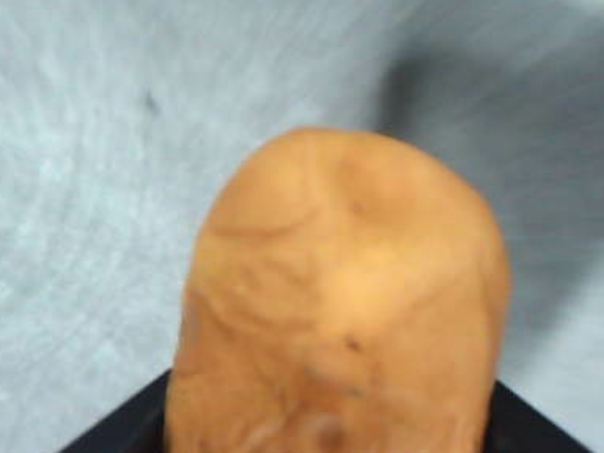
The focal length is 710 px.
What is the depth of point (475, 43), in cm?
15.7
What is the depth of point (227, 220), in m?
0.101
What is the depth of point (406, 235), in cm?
9.3
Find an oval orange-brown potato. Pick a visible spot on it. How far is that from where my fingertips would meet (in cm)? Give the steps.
Where the fingertips would meet: at (322, 391), depth: about 12.3 cm
Oval orange-brown potato: at (346, 290), depth: about 9.1 cm
Forward = object depth - fingertip depth = 9.1 - 12.3 = -3.2 cm
Right of the fingertips: about 0.3 cm
Down from the fingertips: about -2.1 cm
Total distance = sqrt(forward^2 + right^2 + down^2) = sqrt((-3.2)^2 + 0.3^2 + (-2.1)^2) = 3.8 cm
